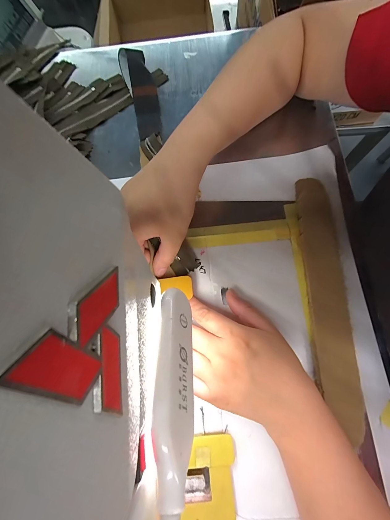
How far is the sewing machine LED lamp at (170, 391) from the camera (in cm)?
12.8
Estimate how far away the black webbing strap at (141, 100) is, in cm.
30.4
